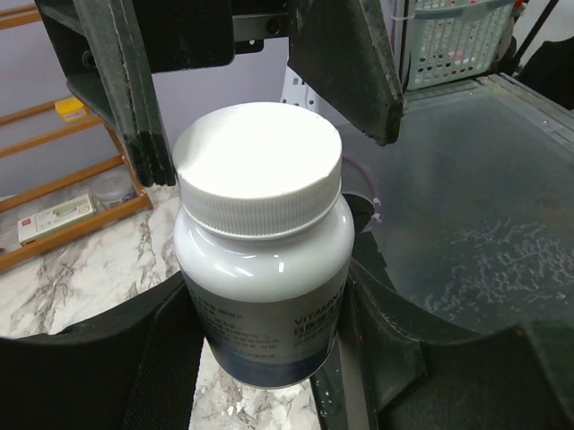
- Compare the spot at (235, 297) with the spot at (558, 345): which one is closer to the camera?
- The spot at (558, 345).
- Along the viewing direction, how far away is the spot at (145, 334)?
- 3.0 inches.
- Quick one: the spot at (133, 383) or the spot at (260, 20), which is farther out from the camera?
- The spot at (260, 20).
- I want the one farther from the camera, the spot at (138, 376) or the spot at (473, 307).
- The spot at (473, 307).
